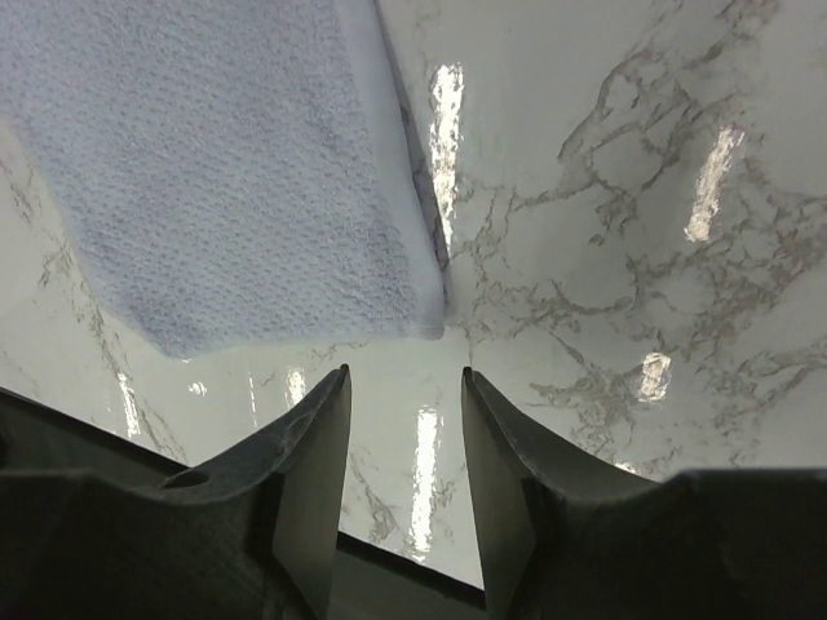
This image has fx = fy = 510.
the towel near (216, 141) depth along approach from the fingertips: 9.0cm
fingertip-to-towel near (216, 141) lateral offset: Left 7.0cm
